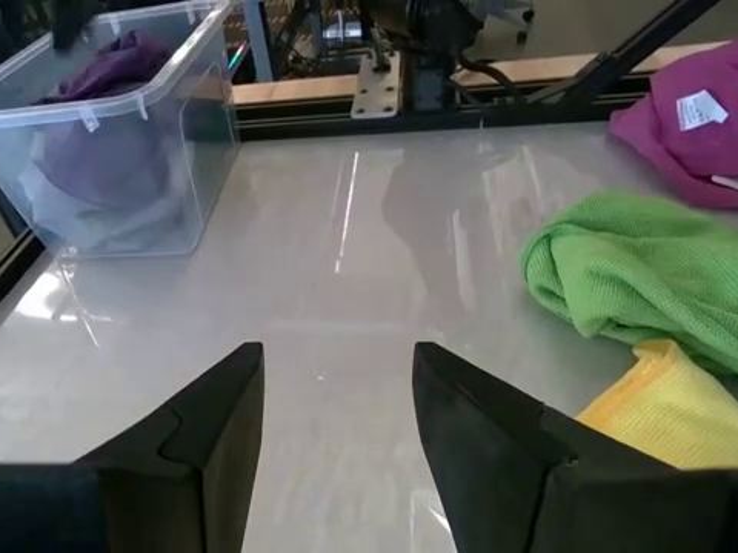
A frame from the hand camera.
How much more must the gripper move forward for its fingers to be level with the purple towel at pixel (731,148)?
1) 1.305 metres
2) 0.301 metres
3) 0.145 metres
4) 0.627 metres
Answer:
2
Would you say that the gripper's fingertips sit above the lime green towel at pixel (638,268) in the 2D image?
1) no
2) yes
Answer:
1
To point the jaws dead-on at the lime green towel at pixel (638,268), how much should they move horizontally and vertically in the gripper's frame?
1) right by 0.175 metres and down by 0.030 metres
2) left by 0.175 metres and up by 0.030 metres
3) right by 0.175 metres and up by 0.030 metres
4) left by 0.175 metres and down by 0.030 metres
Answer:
1
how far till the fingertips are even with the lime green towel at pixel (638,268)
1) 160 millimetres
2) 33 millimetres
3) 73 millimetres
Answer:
1
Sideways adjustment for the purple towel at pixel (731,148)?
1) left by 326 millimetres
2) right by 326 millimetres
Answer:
2
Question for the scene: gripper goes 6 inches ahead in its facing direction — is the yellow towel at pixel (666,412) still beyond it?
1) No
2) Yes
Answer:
1
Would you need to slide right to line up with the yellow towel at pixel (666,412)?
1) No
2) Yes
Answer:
2
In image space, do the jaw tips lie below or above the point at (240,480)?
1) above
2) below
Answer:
1
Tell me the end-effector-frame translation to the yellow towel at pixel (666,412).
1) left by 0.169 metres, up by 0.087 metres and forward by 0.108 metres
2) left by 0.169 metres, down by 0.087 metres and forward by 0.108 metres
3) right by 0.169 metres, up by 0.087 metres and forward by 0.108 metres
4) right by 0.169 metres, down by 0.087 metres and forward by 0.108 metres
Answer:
4
